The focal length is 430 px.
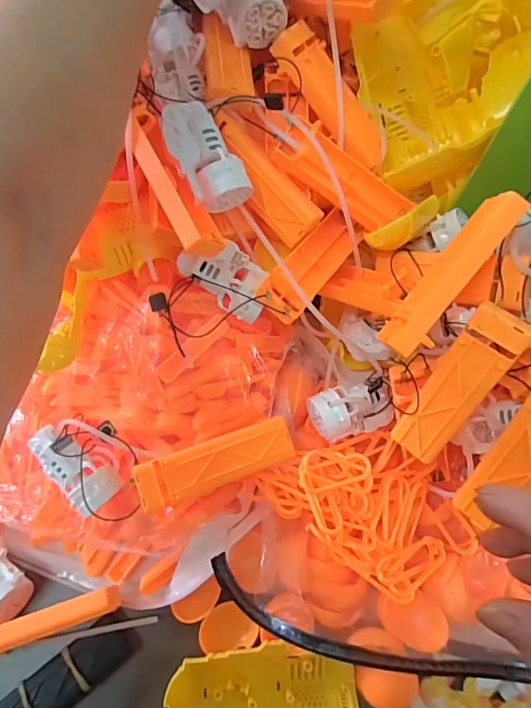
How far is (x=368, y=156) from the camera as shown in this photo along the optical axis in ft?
1.07

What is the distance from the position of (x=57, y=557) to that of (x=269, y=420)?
0.664ft

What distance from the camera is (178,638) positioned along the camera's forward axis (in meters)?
0.33

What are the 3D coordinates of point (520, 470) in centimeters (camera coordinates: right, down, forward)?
(14.9, 6.8, 25.3)

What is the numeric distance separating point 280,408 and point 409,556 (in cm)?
14.4

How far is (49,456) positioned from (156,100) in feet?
0.83

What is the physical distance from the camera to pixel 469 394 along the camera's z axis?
10.20 inches

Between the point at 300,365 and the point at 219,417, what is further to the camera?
the point at 300,365

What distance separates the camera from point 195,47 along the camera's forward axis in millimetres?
309

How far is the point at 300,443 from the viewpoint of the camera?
35.6 centimetres

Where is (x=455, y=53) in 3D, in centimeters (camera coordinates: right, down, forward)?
(14.3, -22.6, 32.6)

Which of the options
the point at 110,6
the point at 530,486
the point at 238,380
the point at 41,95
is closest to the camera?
the point at 41,95

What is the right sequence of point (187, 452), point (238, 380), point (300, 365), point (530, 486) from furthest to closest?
point (300, 365) → point (238, 380) → point (187, 452) → point (530, 486)

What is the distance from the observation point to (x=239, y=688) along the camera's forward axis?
0.973 feet

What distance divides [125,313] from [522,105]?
0.67 meters

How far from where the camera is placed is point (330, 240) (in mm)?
323

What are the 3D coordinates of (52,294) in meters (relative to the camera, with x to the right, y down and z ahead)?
(-0.097, -0.027, 0.197)

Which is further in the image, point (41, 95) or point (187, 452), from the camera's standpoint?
point (187, 452)

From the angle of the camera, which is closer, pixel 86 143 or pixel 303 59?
pixel 86 143

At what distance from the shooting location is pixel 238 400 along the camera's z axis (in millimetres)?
332

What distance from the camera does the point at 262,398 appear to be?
1.128 feet

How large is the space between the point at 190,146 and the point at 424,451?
0.25m

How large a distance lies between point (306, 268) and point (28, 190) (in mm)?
194
